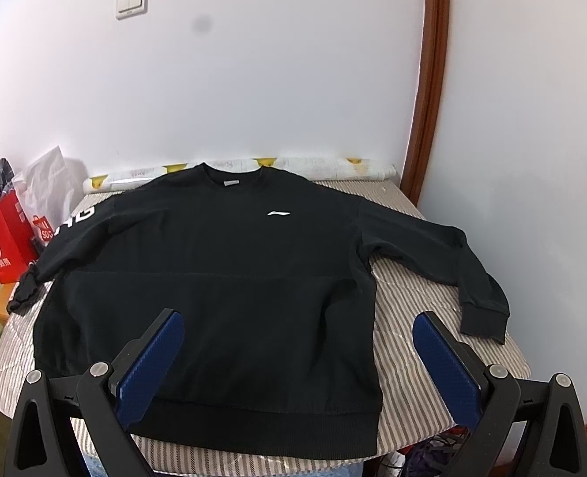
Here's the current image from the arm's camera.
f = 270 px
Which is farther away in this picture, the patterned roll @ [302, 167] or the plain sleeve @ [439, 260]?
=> the patterned roll
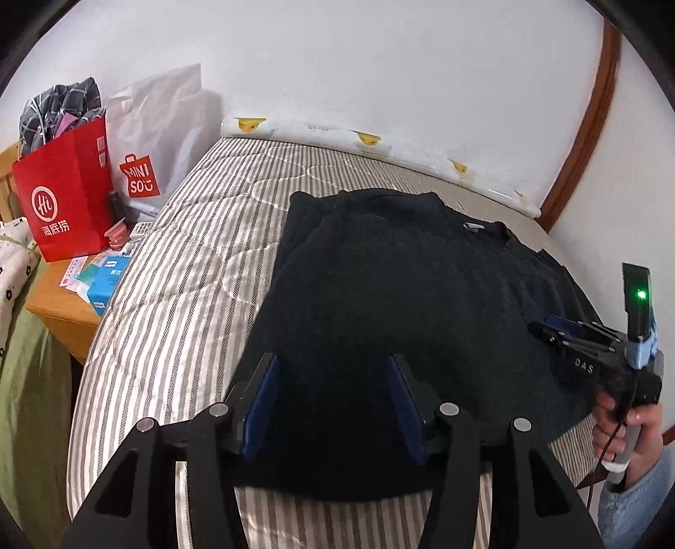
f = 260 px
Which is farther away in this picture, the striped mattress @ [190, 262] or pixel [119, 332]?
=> the striped mattress @ [190, 262]
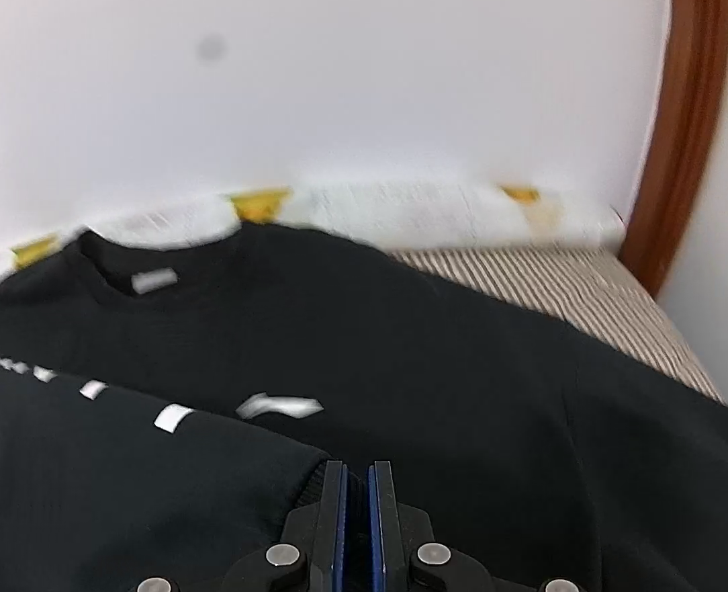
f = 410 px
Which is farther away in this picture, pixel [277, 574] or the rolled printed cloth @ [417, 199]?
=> the rolled printed cloth @ [417, 199]
